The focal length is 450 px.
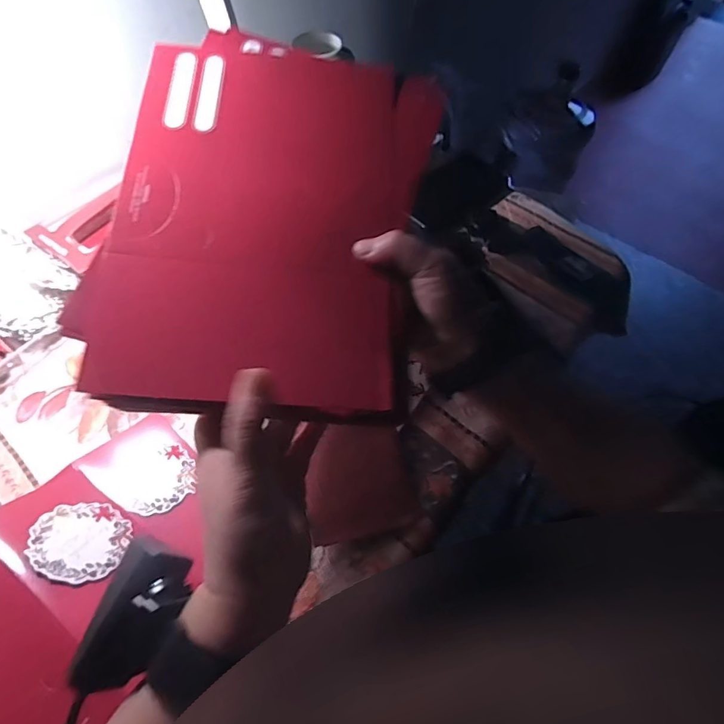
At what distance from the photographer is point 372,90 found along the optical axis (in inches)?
13.29

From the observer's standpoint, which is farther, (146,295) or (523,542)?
(523,542)

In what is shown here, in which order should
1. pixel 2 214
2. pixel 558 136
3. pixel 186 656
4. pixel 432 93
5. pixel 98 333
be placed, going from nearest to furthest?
pixel 186 656, pixel 98 333, pixel 432 93, pixel 2 214, pixel 558 136

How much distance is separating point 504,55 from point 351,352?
4.836 ft

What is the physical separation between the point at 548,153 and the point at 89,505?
5.408 ft

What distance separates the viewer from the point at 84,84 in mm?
558

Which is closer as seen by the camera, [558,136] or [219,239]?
[219,239]

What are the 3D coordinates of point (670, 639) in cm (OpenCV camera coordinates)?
(23.0, 20.8, 34.7)

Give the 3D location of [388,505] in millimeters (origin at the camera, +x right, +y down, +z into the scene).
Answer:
(23, 129, 409)

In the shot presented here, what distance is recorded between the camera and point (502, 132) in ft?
5.014

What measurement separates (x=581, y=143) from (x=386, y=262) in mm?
1551

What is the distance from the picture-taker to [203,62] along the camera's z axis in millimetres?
324

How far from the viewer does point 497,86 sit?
143.5 cm

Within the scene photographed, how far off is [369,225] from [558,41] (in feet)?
4.809

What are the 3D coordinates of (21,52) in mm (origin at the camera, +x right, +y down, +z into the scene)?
(-386, -351, 503)

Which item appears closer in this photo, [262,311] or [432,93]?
[262,311]

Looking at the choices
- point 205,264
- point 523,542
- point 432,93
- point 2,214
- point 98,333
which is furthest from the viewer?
point 2,214

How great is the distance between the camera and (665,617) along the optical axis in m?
0.353

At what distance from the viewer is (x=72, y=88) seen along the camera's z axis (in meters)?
0.553

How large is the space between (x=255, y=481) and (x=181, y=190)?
0.636ft

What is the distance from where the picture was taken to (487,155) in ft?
5.205

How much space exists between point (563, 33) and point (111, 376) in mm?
1632

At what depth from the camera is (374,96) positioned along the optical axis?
0.333m
